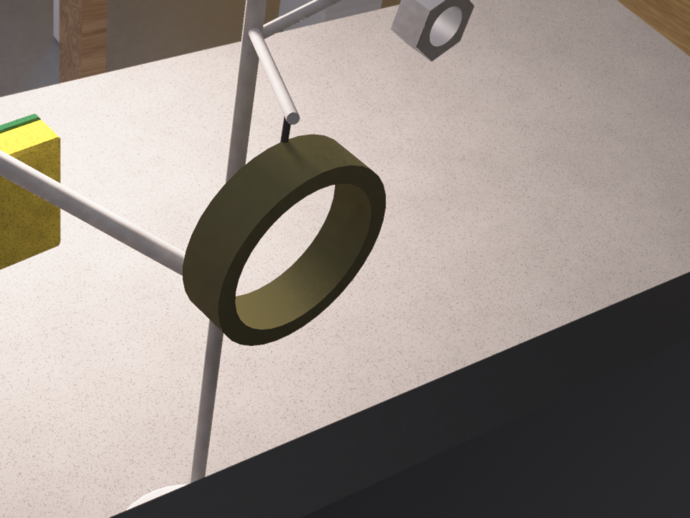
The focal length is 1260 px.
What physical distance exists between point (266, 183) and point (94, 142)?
70.9cm

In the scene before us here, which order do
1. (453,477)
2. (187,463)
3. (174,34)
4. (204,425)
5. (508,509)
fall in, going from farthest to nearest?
(174,34) → (187,463) → (204,425) → (508,509) → (453,477)

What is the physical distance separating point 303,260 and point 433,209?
24.10 inches

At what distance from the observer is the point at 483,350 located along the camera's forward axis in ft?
3.47

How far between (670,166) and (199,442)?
698mm

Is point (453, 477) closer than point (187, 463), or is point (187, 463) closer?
point (453, 477)

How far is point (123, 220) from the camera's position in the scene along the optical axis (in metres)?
0.69

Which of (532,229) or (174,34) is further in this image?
(174,34)

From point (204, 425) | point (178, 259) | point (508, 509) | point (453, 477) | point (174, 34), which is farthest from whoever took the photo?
point (174, 34)

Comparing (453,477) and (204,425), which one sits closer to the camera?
(453,477)

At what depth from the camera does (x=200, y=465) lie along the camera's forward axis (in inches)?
31.13

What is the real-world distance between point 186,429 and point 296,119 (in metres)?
0.49

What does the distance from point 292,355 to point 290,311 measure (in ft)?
1.50

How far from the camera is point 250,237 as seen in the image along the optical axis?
1.631 ft

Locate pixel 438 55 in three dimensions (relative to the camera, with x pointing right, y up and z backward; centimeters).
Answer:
(5.2, 11.2, -69.7)

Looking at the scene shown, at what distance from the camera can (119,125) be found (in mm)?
1200

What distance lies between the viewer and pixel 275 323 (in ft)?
1.83

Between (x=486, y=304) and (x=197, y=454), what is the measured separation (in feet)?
1.28

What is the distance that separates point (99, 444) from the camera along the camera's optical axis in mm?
925

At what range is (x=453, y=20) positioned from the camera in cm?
69.6

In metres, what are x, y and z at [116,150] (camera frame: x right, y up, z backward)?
(-0.213, 0.101, -1.172)

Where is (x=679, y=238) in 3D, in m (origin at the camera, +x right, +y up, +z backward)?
(0.321, 0.020, -1.207)

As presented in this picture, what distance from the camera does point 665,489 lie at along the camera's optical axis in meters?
0.43
